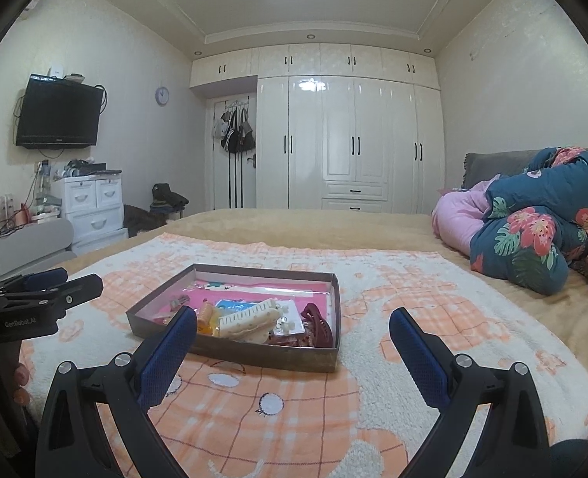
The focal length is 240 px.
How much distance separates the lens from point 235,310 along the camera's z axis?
37.1cm

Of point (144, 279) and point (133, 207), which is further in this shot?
point (133, 207)

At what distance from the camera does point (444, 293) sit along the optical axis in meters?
0.411

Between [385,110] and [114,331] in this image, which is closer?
[114,331]

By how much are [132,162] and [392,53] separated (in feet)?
10.931

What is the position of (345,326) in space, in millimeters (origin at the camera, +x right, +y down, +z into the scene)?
(76, 130, 333)

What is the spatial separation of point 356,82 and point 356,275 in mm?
2800

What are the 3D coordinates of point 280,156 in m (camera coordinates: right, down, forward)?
(-0.155, -0.968, 2.708)

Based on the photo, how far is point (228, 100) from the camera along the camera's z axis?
3064 mm

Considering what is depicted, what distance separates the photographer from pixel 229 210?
5.609ft

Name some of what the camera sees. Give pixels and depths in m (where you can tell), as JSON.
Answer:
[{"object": "shallow brown box", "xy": [256, 356], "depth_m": 0.249}, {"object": "cream comb clip", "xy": [248, 319], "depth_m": 0.255}, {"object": "wall TV", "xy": [58, 112]}]

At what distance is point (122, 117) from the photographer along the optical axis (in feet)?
5.250

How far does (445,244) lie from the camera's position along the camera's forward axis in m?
0.854

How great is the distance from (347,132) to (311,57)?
1.119m

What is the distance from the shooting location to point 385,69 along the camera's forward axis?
228.3cm

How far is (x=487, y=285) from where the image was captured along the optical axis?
1.378 ft

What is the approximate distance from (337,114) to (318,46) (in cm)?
102.7

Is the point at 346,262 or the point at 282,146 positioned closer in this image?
the point at 346,262
